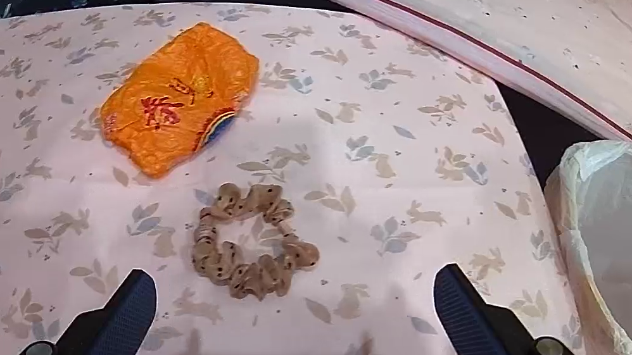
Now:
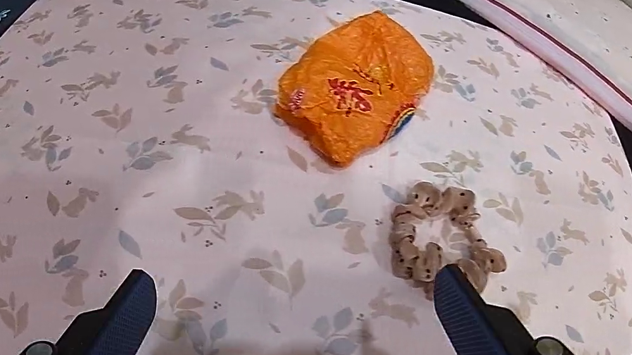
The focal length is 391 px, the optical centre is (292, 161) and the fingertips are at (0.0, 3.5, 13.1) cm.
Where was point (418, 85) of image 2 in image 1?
[239, 88]
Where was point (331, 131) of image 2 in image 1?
[140, 147]
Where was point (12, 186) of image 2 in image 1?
out of view
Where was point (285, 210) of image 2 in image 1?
[106, 223]
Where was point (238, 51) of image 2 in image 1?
[84, 84]
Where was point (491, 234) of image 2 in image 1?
[309, 227]
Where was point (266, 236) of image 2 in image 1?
[89, 248]
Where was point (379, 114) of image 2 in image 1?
[188, 124]
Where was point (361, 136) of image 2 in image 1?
[169, 147]
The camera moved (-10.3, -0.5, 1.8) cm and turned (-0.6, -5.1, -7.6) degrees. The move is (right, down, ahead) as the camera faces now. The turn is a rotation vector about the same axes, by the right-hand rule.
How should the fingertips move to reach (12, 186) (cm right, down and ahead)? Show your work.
Match in image 1: out of view, so can't triangulate
Depth by eye: about 22.2 cm
Right of the camera: about -19.5 cm
Down from the camera: about 1.8 cm
Offset = (right, down, depth) - fingertips = (-19.5, 1.8, 22.2) - (0.0, 3.5, 13.1) = (-19.5, -1.7, 9.1) cm
Between the fingers? no
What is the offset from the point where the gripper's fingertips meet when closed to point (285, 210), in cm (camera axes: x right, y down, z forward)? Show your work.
Match in image 1: (106, 223)
Lens distortion: too large to triangulate
Depth by eye: about 23.1 cm
Right of the camera = (x - centre x) * depth / focal length = (285 - 292) * 23.1 / 391 = -0.4 cm
Down from the camera = (y - centre y) * depth / focal length = (210 - 161) * 23.1 / 391 = 2.9 cm
Offset = (right, down, depth) - fingertips = (-0.4, 2.9, 23.1) - (0.0, 3.5, 13.1) = (-0.4, -0.6, 10.0) cm
Between the fingers? no
